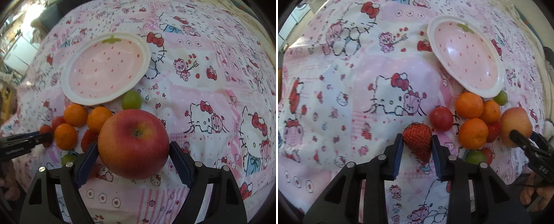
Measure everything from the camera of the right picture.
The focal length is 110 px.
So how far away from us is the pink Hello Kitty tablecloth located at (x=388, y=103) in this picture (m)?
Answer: 0.123
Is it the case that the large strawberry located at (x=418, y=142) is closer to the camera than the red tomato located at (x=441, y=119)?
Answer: Yes.
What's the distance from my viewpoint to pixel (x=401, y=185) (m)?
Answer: 0.104
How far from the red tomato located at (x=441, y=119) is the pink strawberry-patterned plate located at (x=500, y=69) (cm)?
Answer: 21.4
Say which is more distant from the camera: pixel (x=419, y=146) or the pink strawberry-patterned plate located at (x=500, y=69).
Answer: pink strawberry-patterned plate located at (x=500, y=69)
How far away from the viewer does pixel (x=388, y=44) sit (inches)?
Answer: 5.7
